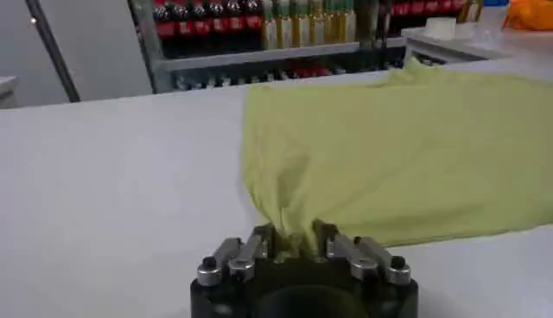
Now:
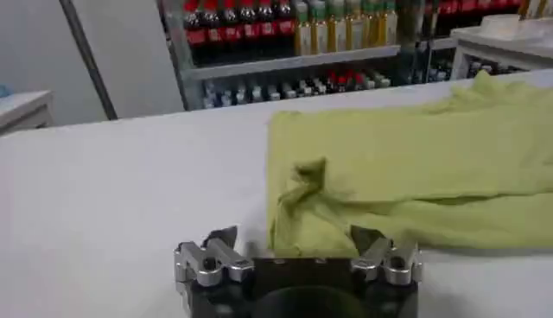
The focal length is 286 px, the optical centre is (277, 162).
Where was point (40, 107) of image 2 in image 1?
[5, 94]
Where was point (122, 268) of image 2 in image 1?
[103, 206]
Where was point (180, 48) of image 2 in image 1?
[149, 41]
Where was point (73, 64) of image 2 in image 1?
[36, 53]
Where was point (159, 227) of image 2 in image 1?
[133, 179]
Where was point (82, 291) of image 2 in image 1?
[71, 222]
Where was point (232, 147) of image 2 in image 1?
[197, 122]
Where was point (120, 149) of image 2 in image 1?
[95, 126]
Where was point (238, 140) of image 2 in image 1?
[202, 117]
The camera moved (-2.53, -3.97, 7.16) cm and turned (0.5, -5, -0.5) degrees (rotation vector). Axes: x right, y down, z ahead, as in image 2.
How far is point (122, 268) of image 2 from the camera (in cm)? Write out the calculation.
Same point in image 1: (103, 206)
Lens distortion: small
Corrected for the turn = (103, 206) rotated by (-0.5, 5, 0.5) degrees = (135, 205)
Shift in y = 205 - 268 = -63 px
Pixels from centre = 205 - 162 = 43 px
Depth = (focal length * move down - pixels from centre * move ahead) / shift = (286 * (-3.97) - 43 * 7.16) / (-63) = (-1135.42 - 307.88) / (-63) = -1443.3 / (-63) = 22.9 cm
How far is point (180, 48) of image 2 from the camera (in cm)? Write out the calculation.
Same point in image 1: (149, 41)
Lens distortion: small
Corrected for the turn = (149, 41) rotated by (-0.5, 5, 0.5) degrees = (179, 47)
Shift in x = 179 - 180 = -1 px, too small to triangulate
Depth by eye ≈ 108.2 cm
